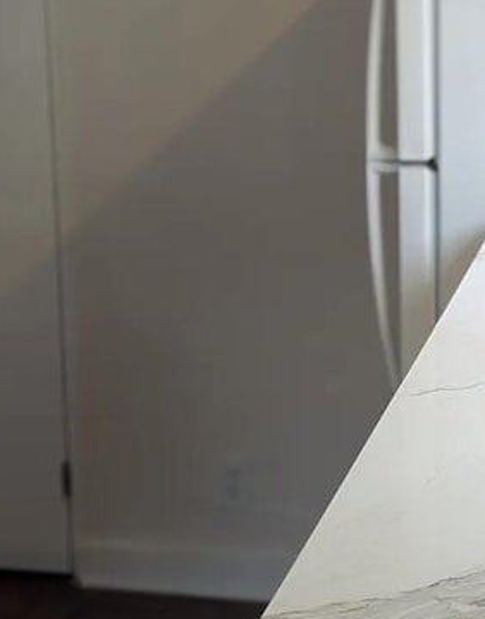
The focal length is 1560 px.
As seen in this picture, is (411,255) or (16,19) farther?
(16,19)

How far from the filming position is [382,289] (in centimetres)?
251

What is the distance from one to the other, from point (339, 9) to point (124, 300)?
75 centimetres

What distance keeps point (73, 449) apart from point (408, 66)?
1378 mm

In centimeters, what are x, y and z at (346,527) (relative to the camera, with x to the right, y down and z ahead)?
(8, 16, 114)

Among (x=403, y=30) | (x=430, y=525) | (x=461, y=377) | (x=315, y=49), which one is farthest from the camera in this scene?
(x=315, y=49)

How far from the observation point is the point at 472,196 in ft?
7.63

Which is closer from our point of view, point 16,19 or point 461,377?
point 461,377

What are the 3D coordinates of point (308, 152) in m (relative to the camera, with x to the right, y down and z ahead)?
(0.13, -0.31, 3.08)

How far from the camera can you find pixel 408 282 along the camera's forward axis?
2356 millimetres

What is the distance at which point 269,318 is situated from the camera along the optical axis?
318 cm

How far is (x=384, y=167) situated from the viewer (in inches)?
94.0

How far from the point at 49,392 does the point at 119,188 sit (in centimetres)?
47

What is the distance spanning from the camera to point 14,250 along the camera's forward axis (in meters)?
3.27

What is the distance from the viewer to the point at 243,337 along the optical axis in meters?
3.20

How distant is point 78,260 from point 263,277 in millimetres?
391

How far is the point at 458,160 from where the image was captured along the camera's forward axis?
2.32 m

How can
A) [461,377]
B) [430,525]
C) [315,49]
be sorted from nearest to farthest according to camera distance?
[430,525]
[461,377]
[315,49]

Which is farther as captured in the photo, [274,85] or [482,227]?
[274,85]

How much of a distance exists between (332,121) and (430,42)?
78 centimetres

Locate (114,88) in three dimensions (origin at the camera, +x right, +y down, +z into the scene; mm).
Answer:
(-259, -445, 3148)

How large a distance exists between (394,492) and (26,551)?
231cm

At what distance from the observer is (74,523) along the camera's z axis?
11.1 ft
